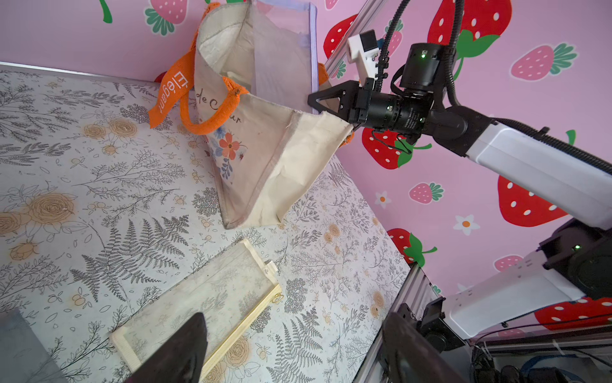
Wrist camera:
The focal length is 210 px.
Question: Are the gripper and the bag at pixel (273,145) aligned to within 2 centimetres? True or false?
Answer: false

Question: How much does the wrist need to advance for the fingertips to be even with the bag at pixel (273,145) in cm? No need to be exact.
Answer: 25 centimetres

